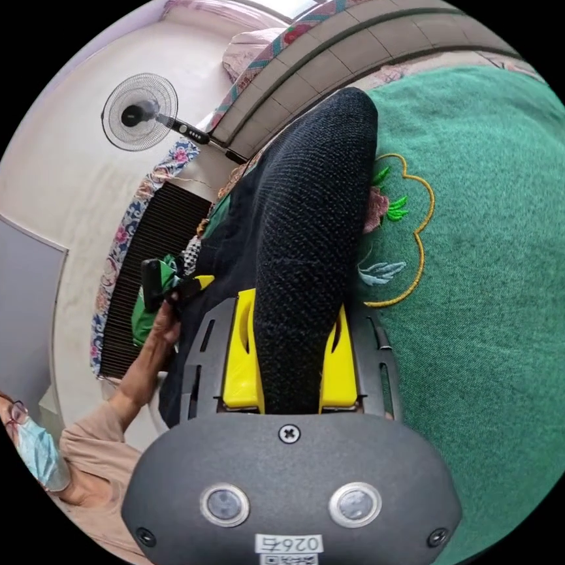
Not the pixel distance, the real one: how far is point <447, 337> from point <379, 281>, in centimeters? 7.5 centimeters
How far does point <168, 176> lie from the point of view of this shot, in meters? 1.146 meters
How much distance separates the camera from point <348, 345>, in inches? 3.0 inches
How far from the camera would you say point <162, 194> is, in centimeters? 114.2 centimeters
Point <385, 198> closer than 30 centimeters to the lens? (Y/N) Y
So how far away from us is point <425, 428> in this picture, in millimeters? 77 millimeters
